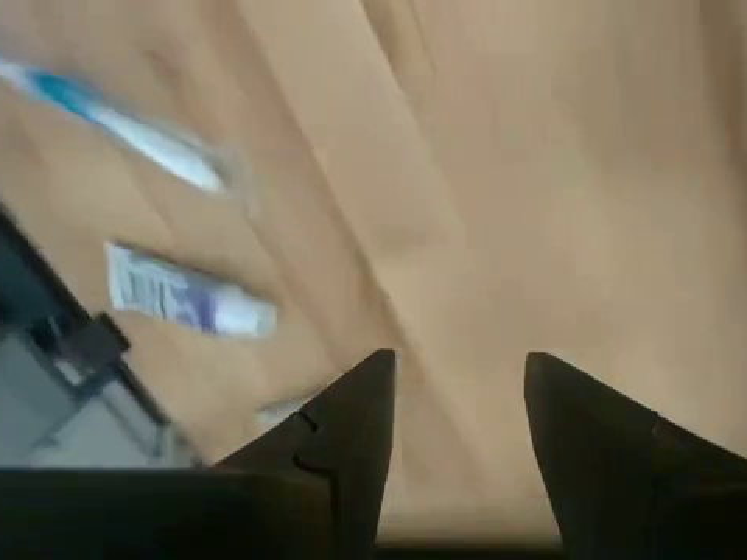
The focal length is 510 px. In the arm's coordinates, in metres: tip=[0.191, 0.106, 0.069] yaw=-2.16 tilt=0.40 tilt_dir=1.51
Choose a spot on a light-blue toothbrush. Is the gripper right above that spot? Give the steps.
Light-blue toothbrush: at (168, 148)
Going straight down, the gripper lands at: (534, 221)
Gap right in the picture ≈ -0.148 m
Gap up in the picture ≈ 0.011 m
Picture right, in the arm's axes = (cos(yaw), sin(yaw)) = (cos(-2.16), sin(-2.16)) = (-0.556, -0.831)
Picture up, in the arm's axes = (-sin(yaw), cos(yaw)) = (0.831, -0.556)
Move = gap right × picture right + gap up × picture up = -0.148 × (-0.556, -0.831) + 0.011 × (0.831, -0.556) = (0.091, 0.117) m
Goal = tip + move = (0.191, 0.106) + (0.091, 0.117) = (0.282, 0.223) m
Length of the move = √(0.091² + 0.117²) = 0.148 m
Lined up (within 0.02 m)? 0.148 ≥ 0.02, so no
